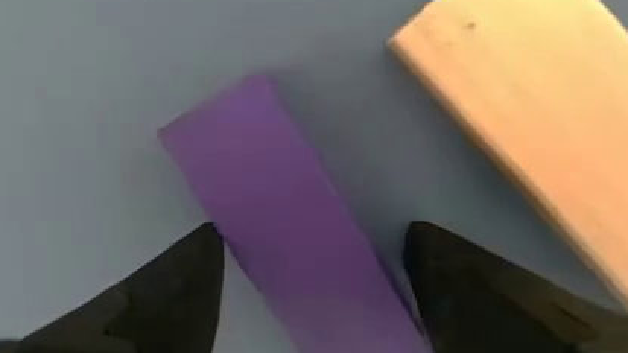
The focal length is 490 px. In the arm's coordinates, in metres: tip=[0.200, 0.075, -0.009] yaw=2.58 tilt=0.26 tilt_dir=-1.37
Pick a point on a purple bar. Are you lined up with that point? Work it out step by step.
Purple bar: pixel (289, 238)
Going straight down, the gripper lands at: (315, 240)
Offset right in the image ≈ -0.004 m
Offset up in the image ≈ 0.003 m
Image right, in the arm's axes = (cos(yaw), sin(yaw)) = (cos(2.58), sin(2.58)) = (-0.846, 0.533)
Image up, in the arm's axes = (-sin(yaw), cos(yaw)) = (-0.533, -0.846)
Move = offset right × image right + offset up × image up = -0.004 × (-0.846, 0.533) + 0.003 × (-0.533, -0.846) = (0.002, -0.005) m
Target = tip + move = (0.200, 0.075) + (0.002, -0.005) = (0.202, 0.070) m
Distance to move = √(0.002² + (-0.005)²) = 0.005 m
Lined up (within 0.02 m)? 0.005 < 0.02, so yes
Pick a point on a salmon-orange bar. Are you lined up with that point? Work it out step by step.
Salmon-orange bar: pixel (570, 131)
Going straight down, the gripper lands at: (315, 240)
Offset right in the image ≈ 0.047 m
Offset up in the image ≈ 0.026 m
Image right, in the arm's axes = (cos(yaw), sin(yaw)) = (cos(2.58), sin(2.58)) = (-0.846, 0.533)
Image up, in the arm's axes = (-sin(yaw), cos(yaw)) = (-0.533, -0.846)
Move = offset right × image right + offset up × image up = 0.047 × (-0.846, 0.533) + 0.026 × (-0.533, -0.846) = (-0.054, 0.003) m
Target = tip + move = (0.200, 0.075) + (-0.054, 0.003) = (0.146, 0.078) m
Distance to move = √((-0.054)² + 0.003²) = 0.054 m
Lined up (within 0.02 m)? 0.054 ≥ 0.02, so no
